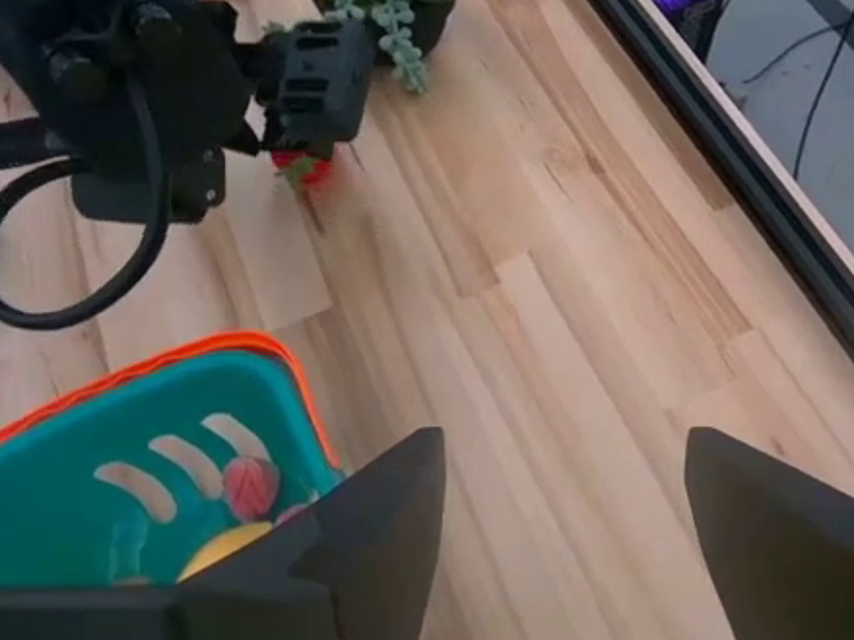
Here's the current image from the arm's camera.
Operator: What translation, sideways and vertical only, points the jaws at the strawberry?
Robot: Approximately 14.7 centimeters left and 1.7 centimeters up.
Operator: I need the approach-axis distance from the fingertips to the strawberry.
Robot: Roughly 31.5 centimeters ahead of the tips.
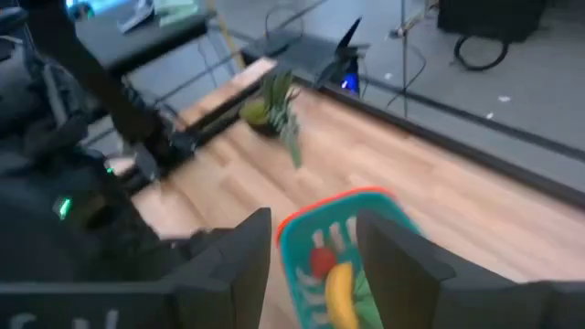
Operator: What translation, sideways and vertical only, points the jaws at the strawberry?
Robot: Approximately 3.6 centimeters right and 21.2 centimeters down.
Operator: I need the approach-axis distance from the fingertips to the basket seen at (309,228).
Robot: Roughly 26.3 centimeters ahead of the tips.
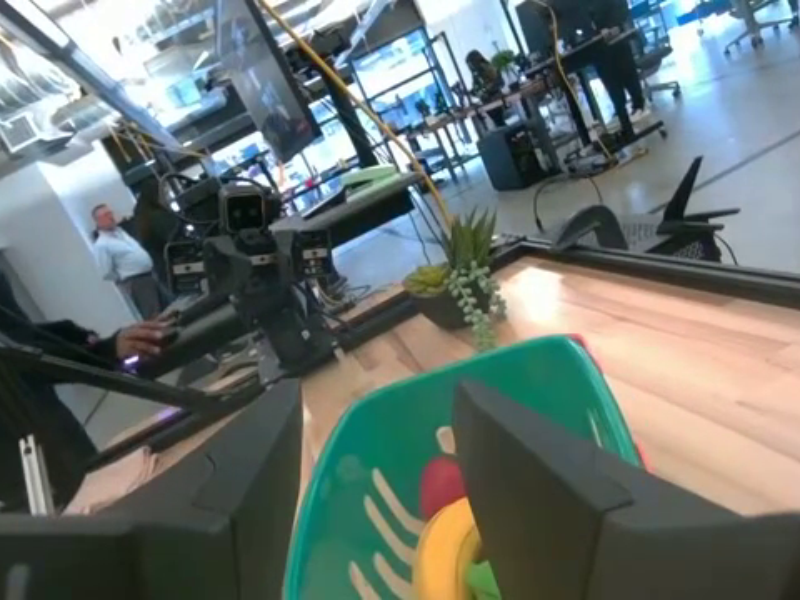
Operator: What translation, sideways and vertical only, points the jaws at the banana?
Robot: Approximately 5.4 centimeters right and 18.2 centimeters down.
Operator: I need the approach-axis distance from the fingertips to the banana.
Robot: Roughly 14.2 centimeters ahead of the tips.
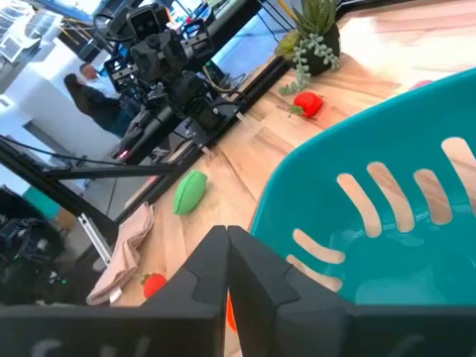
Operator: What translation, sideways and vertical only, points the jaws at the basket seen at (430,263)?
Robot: Approximately 14.9 centimeters right and 7.5 centimeters down.
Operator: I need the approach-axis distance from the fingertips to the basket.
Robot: Roughly 9.0 centimeters ahead of the tips.
